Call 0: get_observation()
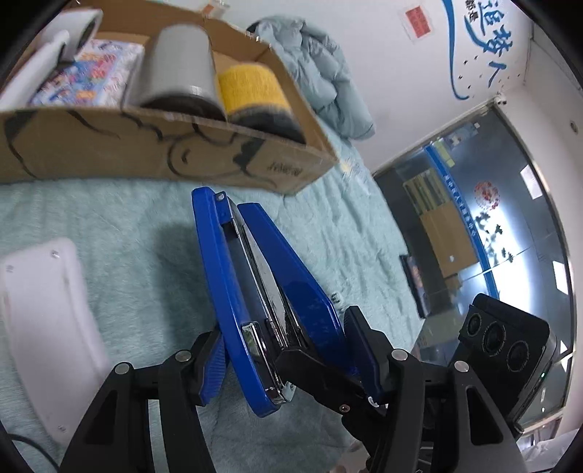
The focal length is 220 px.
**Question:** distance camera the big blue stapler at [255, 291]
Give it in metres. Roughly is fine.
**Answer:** approximately 0.12 meters

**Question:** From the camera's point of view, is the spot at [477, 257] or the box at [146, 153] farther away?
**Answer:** the spot at [477, 257]

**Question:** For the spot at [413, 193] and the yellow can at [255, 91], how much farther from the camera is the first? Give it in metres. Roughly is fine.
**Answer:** approximately 1.99 meters

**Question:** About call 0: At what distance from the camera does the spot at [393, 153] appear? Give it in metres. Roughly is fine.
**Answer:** approximately 2.05 meters

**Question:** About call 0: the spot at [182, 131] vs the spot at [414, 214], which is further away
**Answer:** the spot at [414, 214]

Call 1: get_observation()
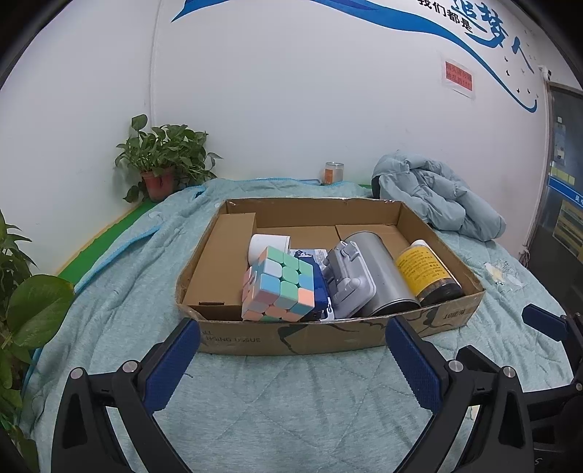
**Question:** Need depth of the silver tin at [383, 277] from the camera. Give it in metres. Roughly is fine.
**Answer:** approximately 0.26 meters

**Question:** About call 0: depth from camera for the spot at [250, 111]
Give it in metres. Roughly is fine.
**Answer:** approximately 0.15 meters

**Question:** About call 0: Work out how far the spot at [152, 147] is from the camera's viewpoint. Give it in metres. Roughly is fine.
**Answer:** approximately 0.11 meters

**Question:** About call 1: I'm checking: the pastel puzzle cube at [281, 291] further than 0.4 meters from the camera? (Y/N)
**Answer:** N

